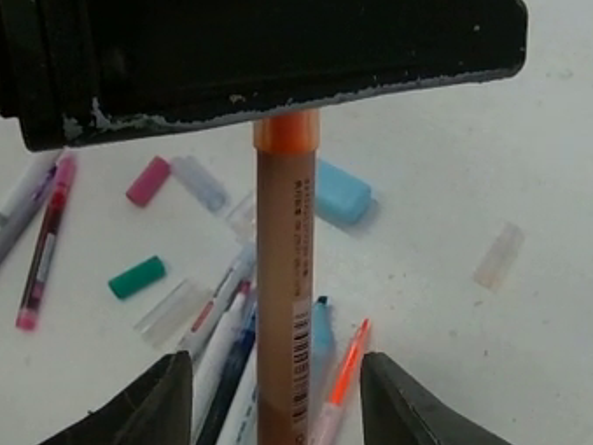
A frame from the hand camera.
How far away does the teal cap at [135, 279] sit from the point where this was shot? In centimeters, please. 38 cm
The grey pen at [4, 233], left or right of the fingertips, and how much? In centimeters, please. left by 17 cm
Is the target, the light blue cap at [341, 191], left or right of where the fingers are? right
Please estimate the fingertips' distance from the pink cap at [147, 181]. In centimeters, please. 27 cm
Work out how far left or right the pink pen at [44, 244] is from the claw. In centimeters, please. left by 14 cm
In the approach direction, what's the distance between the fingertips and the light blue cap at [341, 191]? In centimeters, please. 17 cm
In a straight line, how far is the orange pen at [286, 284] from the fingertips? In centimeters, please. 2 cm
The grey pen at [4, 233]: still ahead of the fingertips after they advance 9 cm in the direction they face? yes
